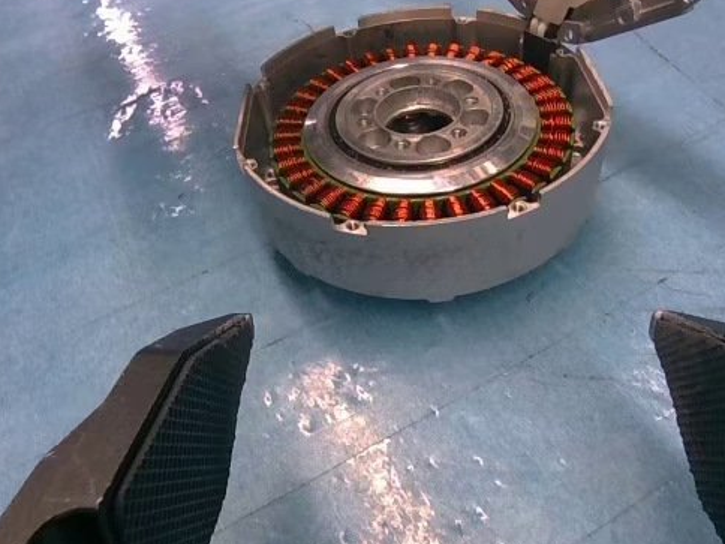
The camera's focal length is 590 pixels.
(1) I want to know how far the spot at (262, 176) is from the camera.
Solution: 0.149 metres
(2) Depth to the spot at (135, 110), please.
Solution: 0.226 metres
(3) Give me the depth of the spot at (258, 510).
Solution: 0.127 metres
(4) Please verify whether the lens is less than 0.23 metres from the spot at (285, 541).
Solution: Yes
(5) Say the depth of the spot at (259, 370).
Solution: 0.147 metres
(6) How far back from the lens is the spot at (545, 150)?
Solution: 0.144 metres
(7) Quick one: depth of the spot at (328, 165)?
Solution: 0.148 metres
